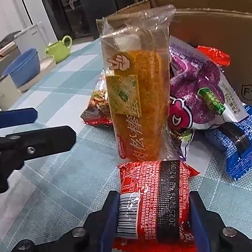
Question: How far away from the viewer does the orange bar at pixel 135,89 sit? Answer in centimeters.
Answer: 13.2 centimeters

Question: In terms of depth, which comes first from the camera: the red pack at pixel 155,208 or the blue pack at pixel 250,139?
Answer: the red pack

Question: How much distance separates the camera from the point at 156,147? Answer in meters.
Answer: 0.154 meters

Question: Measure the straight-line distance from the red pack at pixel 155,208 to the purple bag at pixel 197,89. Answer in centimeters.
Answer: 9.9 centimeters

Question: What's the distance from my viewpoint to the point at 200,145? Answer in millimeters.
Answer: 176 millimeters

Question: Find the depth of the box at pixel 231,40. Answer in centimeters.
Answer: 15.3 centimeters

